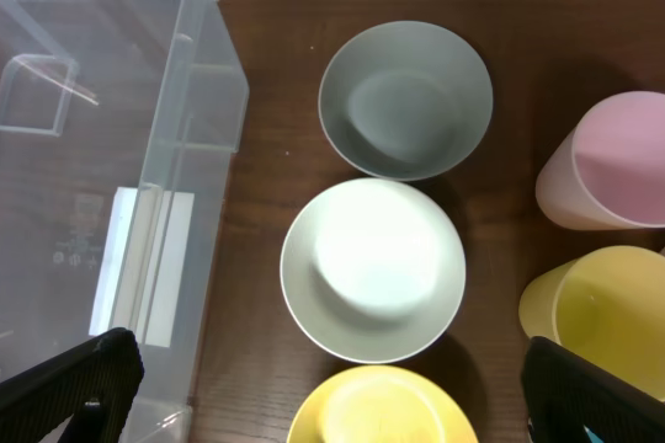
Input: In which direction, left or right, would the pink cup travel across the frame if it were brought toward the middle?
Output: left
Input: Where would you grab the pink cup, its right or left side, to pull it in toward the middle of the image?
Output: left
